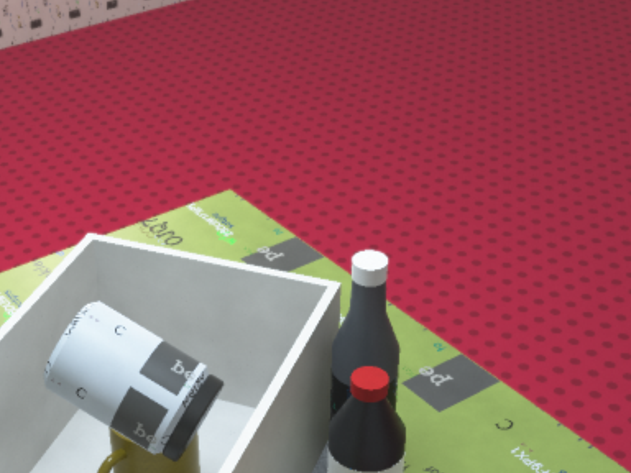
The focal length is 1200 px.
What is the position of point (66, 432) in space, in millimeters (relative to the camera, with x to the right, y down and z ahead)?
(-247, 195, 1167)

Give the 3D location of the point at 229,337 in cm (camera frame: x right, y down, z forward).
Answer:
(-8.4, 9.9, 116.8)

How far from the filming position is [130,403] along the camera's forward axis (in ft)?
3.123

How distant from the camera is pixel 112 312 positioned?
98.7cm

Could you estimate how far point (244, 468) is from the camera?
91.5cm

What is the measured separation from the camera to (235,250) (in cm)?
146.5

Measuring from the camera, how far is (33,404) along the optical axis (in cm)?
110.1

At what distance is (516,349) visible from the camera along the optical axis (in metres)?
2.831

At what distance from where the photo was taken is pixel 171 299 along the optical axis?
1167mm

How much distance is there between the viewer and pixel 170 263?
3.754ft

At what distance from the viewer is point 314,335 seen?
3.432 feet
